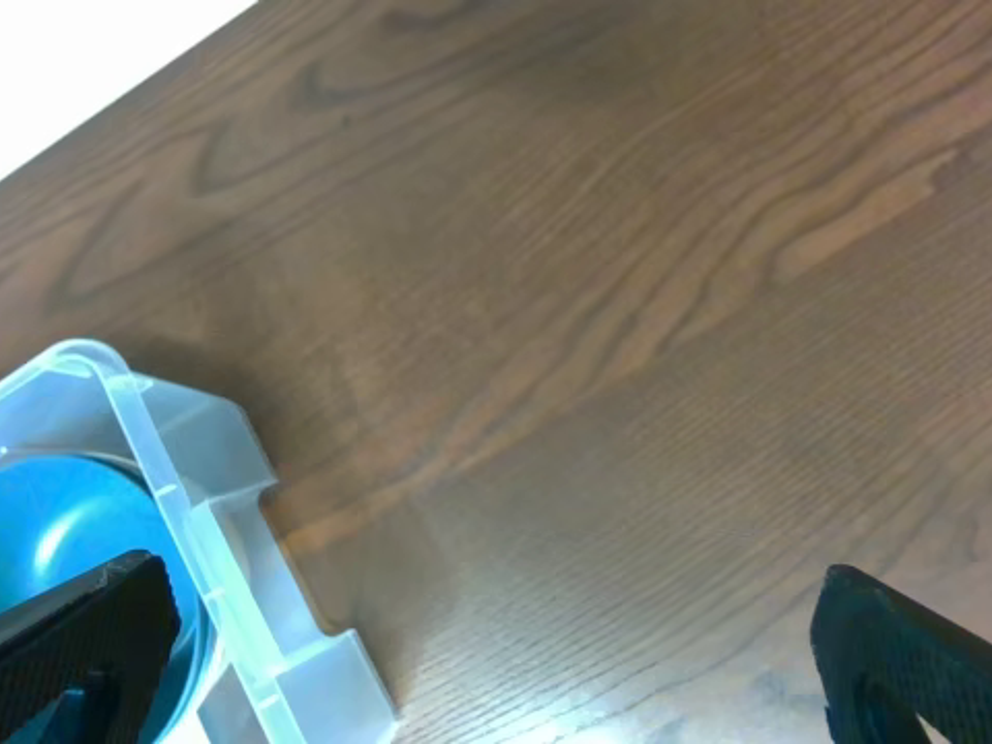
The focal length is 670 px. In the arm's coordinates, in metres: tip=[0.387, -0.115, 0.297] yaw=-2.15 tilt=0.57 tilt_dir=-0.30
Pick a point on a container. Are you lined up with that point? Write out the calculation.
Container: at (298, 693)
Going straight down, the gripper lands at: (578, 490)
Gap right in the picture ~ -0.123 m
Gap up in the picture ~ -0.089 m
Picture right, in the arm's axes = (cos(yaw), sin(yaw)) = (cos(-2.15), sin(-2.15)) = (-0.547, -0.837)
Picture up, in the arm's axes = (-sin(yaw), cos(yaw)) = (0.837, -0.547)
Move = gap right * picture right + gap up * picture up = -0.123 * (-0.547, -0.837) + (-0.089) * (0.837, -0.547) = (-0.007, 0.152) m
New position = tip + move = (0.387, -0.115) + (-0.007, 0.152) = (0.380, 0.037) m
Distance to move = sqrt((-0.007)**2 + 0.152**2) = 0.152 m
Lined up (within 0.02 m)? 0.152 >= 0.02, so no
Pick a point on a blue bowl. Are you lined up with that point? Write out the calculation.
Blue bowl: at (60, 513)
Going straight down, the gripper lands at: (578, 490)
Gap right in the picture ~ -0.300 m
Gap up in the picture ~ -0.017 m
Picture right, in the arm's axes = (cos(yaw), sin(yaw)) = (cos(-2.15), sin(-2.15)) = (-0.547, -0.837)
Picture up, in the arm's axes = (-sin(yaw), cos(yaw)) = (0.837, -0.547)
Move = gap right * picture right + gap up * picture up = -0.300 * (-0.547, -0.837) + (-0.017) * (0.837, -0.547) = (0.150, 0.260) m
New position = tip + move = (0.387, -0.115) + (0.150, 0.260) = (0.537, 0.145) m
Distance to move = sqrt(0.150**2 + 0.260**2) = 0.300 m
Lined up (within 0.02 m)? 0.300 >= 0.02, so no
